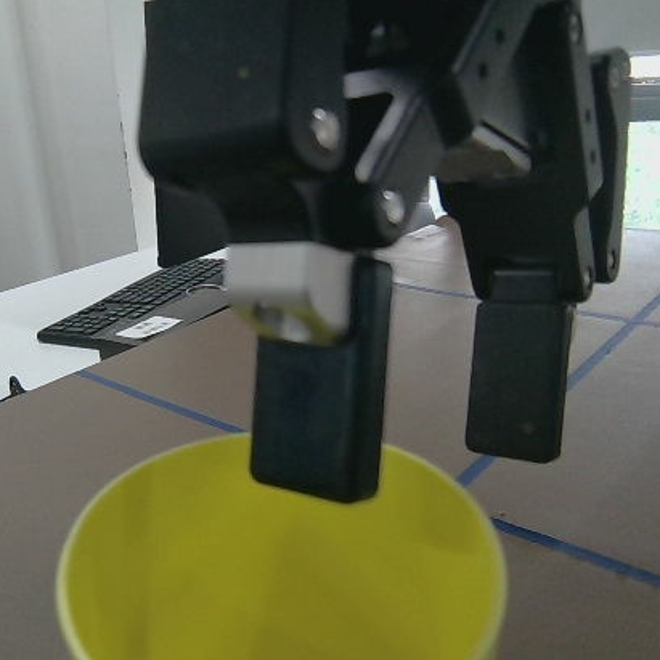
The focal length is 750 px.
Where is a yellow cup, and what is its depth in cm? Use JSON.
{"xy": [230, 606], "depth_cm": 15.6}
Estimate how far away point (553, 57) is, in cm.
15.1
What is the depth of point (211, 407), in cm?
64.6
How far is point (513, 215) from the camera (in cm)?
16.8
